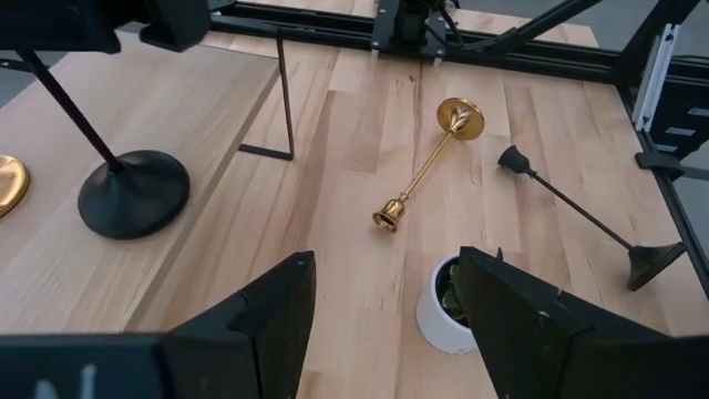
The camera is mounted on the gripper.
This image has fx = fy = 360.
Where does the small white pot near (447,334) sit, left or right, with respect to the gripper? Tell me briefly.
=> Right for the small white pot near (447,334).
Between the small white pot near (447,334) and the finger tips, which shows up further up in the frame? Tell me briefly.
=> The finger tips are further up in the frame.
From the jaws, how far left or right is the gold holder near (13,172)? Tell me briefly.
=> 0.249 meters left.
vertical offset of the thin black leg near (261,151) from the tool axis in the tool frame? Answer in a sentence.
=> The gripper's vertical error to the thin black leg near (261,151), expressed in its own frame, is 0.042 meters down.
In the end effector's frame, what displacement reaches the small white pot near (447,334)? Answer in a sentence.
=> It's 0.067 meters right, 0.158 meters down and 0.157 meters forward in the gripper's frame.
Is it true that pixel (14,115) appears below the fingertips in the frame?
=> No.
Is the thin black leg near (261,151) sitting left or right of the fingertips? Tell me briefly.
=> Hmm, left.
